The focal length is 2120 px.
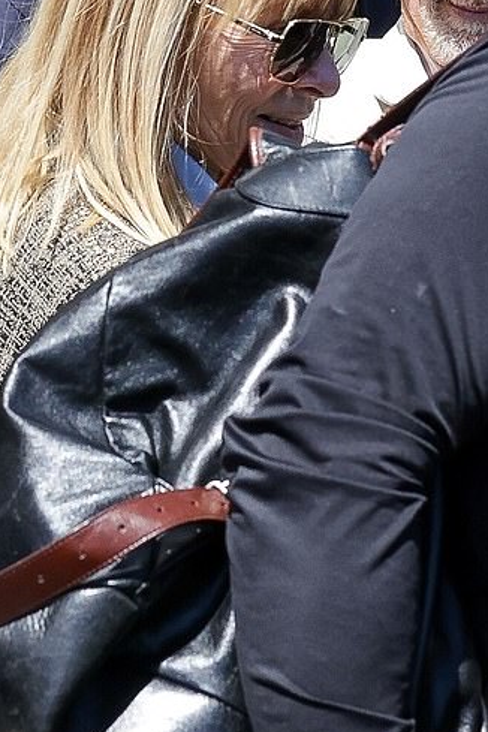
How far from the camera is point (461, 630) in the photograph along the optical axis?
1460mm

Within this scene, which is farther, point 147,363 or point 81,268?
point 81,268

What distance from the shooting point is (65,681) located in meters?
1.47

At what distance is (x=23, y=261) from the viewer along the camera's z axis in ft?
6.73

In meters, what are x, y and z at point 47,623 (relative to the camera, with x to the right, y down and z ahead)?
(-0.14, 0.18, 1.50)

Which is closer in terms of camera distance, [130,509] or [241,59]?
[130,509]

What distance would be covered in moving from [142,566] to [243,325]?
201mm

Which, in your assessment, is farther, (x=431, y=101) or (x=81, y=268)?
(x=81, y=268)

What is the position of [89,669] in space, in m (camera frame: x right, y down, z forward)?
(-0.11, 0.21, 1.48)

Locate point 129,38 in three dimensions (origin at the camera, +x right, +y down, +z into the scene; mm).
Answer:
(-117, -335, 2157)

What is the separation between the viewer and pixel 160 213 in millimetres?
2088

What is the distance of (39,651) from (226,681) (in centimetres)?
13

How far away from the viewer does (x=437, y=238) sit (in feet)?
4.57

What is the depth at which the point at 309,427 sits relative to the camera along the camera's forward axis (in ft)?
4.64

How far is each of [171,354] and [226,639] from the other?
8.8 inches

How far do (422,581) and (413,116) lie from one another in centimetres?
32

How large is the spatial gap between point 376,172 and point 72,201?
64cm

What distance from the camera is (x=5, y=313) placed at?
2.08 metres

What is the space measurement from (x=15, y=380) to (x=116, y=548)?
18cm

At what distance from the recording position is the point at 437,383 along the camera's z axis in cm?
139

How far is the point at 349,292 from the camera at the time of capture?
142 centimetres
